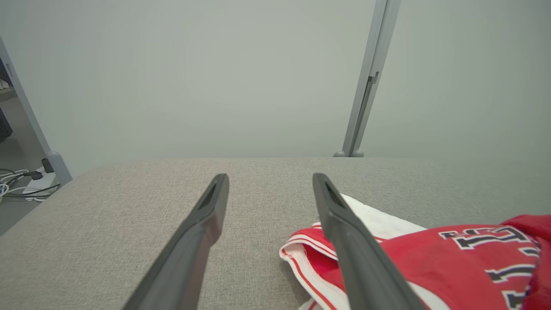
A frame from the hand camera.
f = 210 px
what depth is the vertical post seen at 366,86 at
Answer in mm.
653 millimeters
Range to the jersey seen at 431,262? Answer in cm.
15.5 centimeters
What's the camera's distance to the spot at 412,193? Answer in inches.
12.5 inches
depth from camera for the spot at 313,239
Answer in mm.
197 millimeters
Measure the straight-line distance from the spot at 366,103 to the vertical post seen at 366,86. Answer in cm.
5.6 centimeters
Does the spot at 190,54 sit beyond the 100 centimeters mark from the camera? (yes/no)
no
